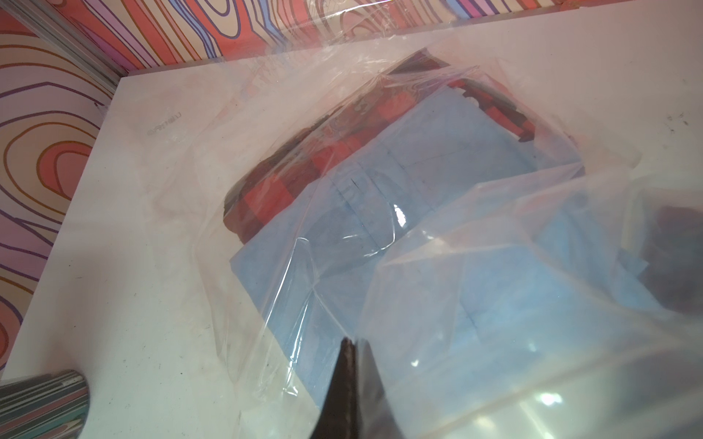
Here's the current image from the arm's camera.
Seen from the camera, the red check shirt located at (304,182) lies at a depth of 232 mm.
The 3D distance between the red check shirt located at (304,182) and the surface at (390,403) comes to 195 mm.
Seen from the camera, the surface at (75,388) lies at a depth of 272 mm.
The distance of the surface at (137,41) from the surface at (549,16) is about 662 mm.
The estimated depth of the surface at (120,145) from the camera is 401 mm.
